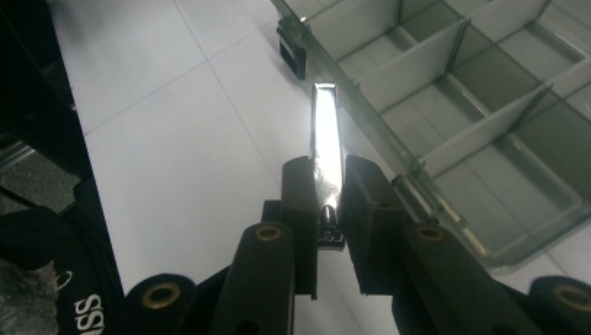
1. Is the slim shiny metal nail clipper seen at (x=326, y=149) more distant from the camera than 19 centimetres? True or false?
False.
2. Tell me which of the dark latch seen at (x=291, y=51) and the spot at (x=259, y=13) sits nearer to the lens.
The dark latch seen at (x=291, y=51).
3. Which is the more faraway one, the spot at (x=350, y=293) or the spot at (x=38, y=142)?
The spot at (x=38, y=142).
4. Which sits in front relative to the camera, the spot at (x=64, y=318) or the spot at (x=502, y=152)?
The spot at (x=502, y=152).
